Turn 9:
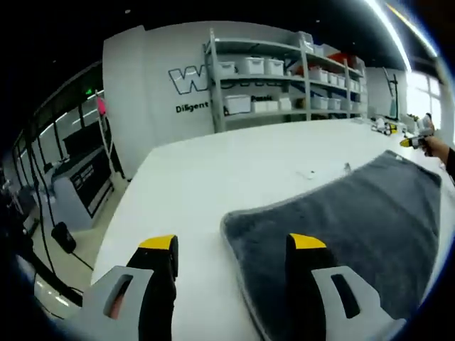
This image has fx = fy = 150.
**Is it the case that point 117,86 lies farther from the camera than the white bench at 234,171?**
yes

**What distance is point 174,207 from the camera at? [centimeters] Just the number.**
27

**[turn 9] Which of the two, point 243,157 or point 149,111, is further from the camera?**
point 149,111

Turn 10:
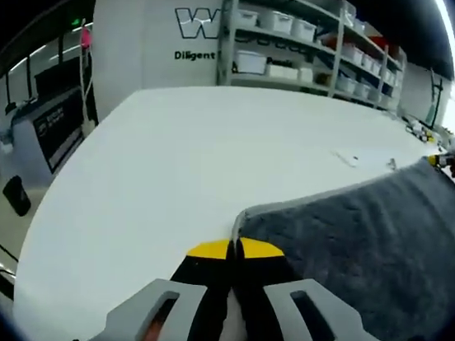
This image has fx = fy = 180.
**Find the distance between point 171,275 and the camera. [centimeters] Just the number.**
10

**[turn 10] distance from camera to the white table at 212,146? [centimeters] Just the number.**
26

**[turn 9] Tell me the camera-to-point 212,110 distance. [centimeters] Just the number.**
236

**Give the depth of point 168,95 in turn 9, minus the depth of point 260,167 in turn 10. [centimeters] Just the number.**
184

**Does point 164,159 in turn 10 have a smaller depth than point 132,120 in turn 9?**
yes

